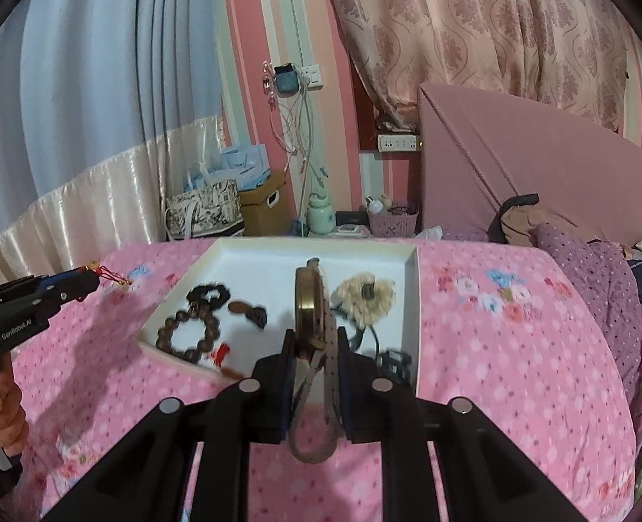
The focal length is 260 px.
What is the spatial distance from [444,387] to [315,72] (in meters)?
0.99

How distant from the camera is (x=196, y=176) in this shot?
0.85 meters

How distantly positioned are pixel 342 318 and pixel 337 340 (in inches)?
8.16

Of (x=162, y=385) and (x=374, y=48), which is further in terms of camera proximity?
(x=374, y=48)

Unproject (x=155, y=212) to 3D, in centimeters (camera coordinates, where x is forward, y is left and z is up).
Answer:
(63.3, 46.4, 13.8)

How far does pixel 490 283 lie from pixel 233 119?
3.526ft

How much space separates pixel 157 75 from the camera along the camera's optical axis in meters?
0.52

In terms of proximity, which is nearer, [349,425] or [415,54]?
[349,425]

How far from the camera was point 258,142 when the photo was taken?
99.8 cm

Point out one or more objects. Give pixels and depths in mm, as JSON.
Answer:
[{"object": "watch", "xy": [311, 311], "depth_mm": 103}]

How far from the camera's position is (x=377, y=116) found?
2.804ft

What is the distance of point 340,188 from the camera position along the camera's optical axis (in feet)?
3.44

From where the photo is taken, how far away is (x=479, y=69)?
62.5cm

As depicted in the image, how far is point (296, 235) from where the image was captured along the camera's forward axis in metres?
1.13

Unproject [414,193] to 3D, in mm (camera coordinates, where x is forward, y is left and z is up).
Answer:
(1002, -378, 272)

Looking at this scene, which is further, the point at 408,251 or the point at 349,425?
the point at 408,251

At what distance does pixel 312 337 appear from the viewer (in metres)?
0.10

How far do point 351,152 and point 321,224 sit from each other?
31.5 cm
